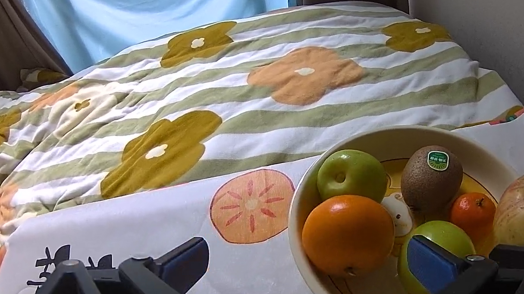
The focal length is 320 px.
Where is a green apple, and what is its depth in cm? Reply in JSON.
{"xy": [349, 174], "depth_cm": 23.2}
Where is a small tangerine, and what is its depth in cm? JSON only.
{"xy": [472, 211], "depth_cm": 21.8}
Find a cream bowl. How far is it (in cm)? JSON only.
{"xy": [400, 132], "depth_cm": 29.0}
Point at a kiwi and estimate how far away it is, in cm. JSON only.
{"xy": [432, 174], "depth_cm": 23.8}
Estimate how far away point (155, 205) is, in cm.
29.8
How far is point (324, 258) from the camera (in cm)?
19.6
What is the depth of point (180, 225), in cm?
27.9
